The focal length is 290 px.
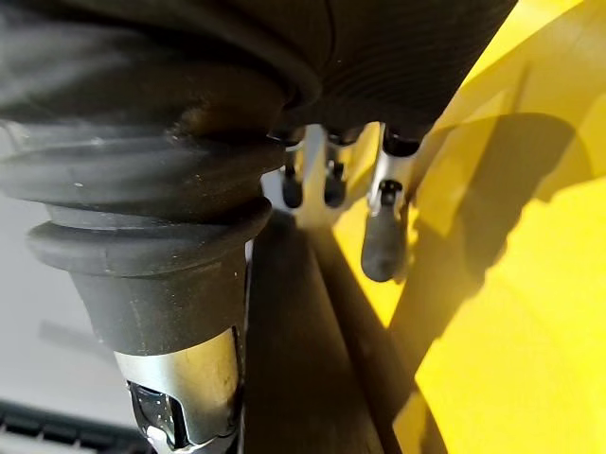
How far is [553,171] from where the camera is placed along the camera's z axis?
81mm

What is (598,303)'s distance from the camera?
0.215 feet

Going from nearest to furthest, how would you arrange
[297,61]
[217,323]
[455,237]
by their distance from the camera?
[297,61], [217,323], [455,237]

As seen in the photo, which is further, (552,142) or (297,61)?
(552,142)

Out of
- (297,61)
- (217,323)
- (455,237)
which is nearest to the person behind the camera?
(297,61)

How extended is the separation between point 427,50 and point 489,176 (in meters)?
0.058

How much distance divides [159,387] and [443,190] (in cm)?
12.2

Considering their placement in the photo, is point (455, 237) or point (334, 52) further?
point (455, 237)

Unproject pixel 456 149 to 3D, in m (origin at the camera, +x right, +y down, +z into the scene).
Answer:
(0.067, -0.037, 0.117)

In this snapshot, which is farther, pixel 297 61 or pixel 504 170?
pixel 504 170

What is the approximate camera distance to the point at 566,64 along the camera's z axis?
0.270ft

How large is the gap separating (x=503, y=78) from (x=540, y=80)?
1.6cm

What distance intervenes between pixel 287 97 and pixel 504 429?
0.341 ft

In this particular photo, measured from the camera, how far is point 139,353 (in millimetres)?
70

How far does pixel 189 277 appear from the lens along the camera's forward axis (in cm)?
6.5

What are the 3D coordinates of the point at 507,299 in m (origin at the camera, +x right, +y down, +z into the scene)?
(0.064, 0.018, 0.085)

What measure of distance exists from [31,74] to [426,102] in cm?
8.5

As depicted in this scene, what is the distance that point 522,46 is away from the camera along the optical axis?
9.8 centimetres

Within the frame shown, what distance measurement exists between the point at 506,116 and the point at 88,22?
0.395ft

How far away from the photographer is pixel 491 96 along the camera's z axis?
4.20 inches

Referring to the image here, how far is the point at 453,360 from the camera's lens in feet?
0.321

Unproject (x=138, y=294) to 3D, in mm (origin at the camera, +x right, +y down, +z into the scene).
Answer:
(-34, 12, 63)

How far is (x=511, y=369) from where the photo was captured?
0.263ft
